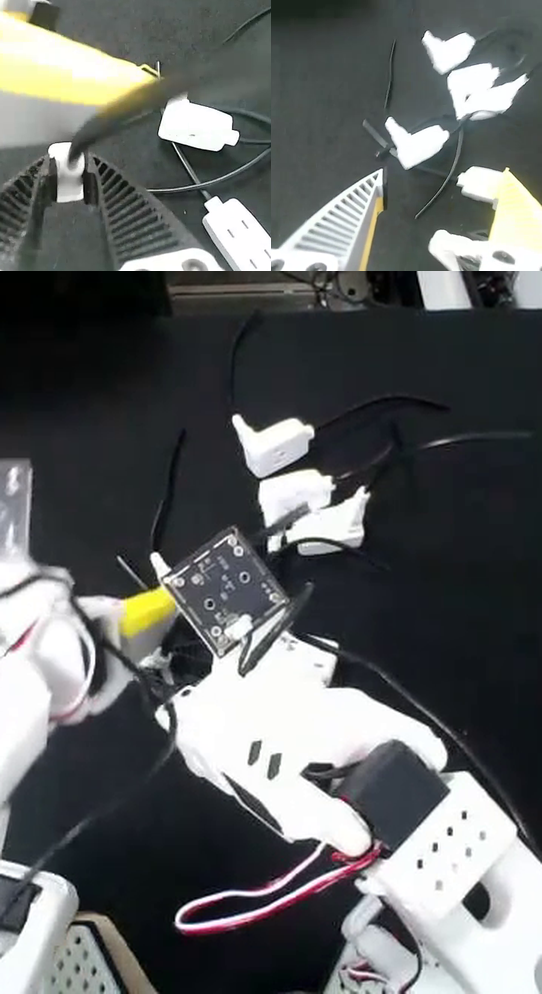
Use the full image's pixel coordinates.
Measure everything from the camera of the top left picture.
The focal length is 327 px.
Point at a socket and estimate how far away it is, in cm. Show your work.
Position in the image: (244, 237)
Endpoints: (220, 251), (259, 222)
Apparent size = sqrt((259 - 220)**2 + (251 - 222)**2) = 49 px
Actual size ~ 3.3 cm
Distance from the camera = focal length * actual size / apparent size = 327 * 3.3 / 49 = 22.0 cm
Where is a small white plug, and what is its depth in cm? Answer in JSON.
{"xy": [68, 174], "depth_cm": 12.8}
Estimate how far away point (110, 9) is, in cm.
33.0
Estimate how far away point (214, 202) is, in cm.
24.5
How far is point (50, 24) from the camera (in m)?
0.14
